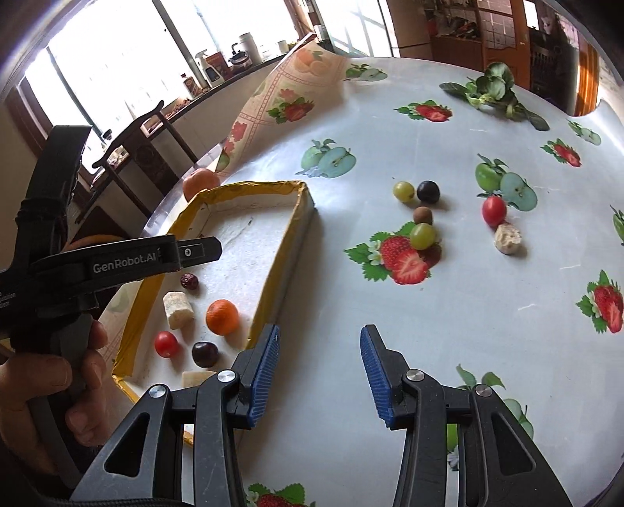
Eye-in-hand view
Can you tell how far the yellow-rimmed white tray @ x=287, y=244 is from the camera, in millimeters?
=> 227
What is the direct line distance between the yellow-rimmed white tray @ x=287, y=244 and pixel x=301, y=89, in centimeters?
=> 39.3
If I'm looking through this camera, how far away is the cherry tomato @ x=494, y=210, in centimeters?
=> 19.2
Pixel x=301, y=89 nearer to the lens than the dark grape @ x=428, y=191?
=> no
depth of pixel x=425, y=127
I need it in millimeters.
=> 287
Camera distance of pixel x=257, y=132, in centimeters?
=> 41.0
